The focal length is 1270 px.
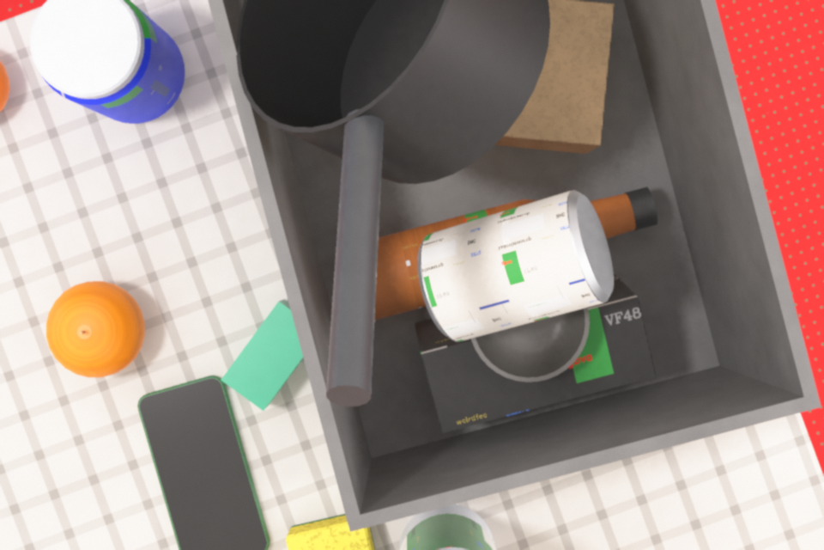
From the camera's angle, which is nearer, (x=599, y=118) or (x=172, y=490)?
(x=599, y=118)

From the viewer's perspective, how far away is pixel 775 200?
5.837 ft

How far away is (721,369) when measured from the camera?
0.98 metres

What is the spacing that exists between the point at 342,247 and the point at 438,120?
111mm

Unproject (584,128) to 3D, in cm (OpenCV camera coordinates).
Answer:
(12.4, -10.6, 91.9)

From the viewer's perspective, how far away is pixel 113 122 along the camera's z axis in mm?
1001

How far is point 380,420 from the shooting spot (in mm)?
1001

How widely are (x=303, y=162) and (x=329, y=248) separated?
7.0cm

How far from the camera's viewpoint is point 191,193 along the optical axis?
39.43 inches

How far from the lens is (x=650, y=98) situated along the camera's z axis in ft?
3.26

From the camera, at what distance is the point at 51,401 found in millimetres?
1005

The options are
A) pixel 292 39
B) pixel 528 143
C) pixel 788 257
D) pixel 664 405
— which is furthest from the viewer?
pixel 788 257

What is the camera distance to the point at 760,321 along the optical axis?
33.10 inches

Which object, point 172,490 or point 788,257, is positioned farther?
point 788,257

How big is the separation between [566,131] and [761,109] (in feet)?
3.10

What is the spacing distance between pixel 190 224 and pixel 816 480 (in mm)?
533

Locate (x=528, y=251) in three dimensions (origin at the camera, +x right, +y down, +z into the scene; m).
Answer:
(0.072, -0.015, 0.787)
